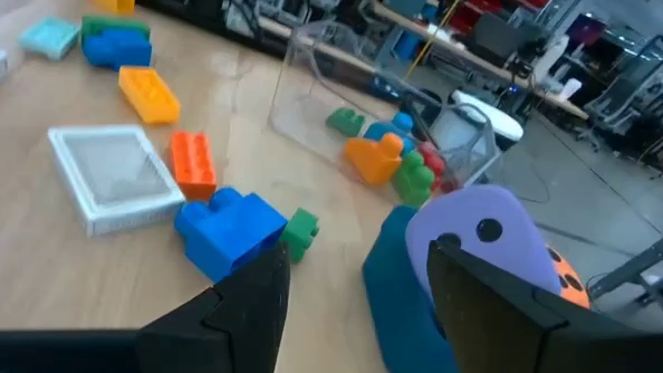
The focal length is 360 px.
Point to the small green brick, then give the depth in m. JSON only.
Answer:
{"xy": [300, 227], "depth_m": 0.282}

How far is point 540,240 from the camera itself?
0.744 feet

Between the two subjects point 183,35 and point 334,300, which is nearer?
point 334,300

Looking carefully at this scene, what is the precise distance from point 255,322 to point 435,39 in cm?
230.0

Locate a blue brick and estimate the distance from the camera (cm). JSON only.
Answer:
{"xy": [230, 231], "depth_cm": 24.7}

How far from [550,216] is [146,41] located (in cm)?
323.5

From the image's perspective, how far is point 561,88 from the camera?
262.2 cm

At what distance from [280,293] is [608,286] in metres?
2.891

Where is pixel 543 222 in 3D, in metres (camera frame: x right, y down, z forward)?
(1.616, 0.278, 2.758)

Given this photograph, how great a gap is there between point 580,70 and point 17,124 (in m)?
5.982

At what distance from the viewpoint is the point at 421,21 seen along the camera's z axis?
2197mm

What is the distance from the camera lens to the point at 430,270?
0.341 feet

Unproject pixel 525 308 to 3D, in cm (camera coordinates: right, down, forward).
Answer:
(3.4, 2.2, 6.4)

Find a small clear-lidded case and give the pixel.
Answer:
(115, 173)

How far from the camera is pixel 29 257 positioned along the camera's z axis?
204 millimetres

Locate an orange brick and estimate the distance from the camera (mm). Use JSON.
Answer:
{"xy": [193, 164], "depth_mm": 295}

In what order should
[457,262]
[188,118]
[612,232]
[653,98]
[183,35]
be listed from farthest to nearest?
[653,98] → [612,232] → [183,35] → [188,118] → [457,262]

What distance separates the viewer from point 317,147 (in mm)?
432

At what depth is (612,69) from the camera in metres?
4.722

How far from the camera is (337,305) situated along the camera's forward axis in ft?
0.923

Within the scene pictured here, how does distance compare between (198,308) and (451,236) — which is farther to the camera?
(451,236)
